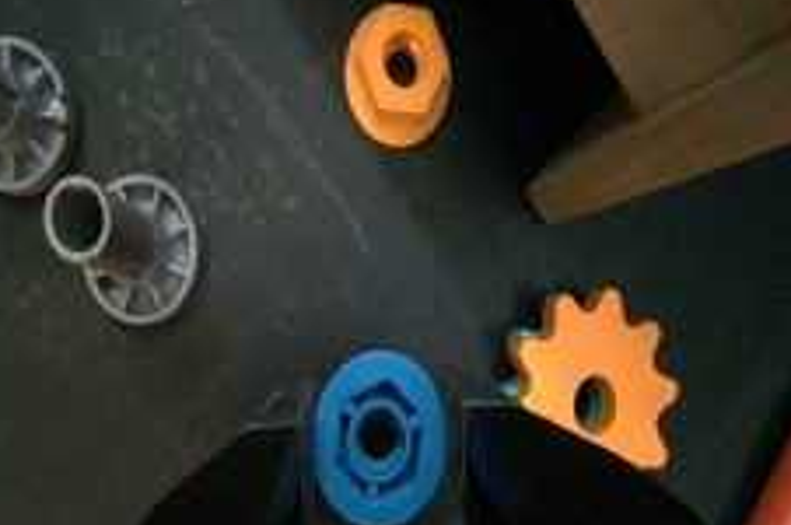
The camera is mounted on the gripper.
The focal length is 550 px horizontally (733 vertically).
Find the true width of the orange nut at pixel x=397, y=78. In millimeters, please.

About 31 millimeters across.

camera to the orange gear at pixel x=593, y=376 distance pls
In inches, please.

Somewhere near 6.4 inches.

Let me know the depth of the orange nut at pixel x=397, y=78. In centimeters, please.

The depth is 17.1 centimeters.

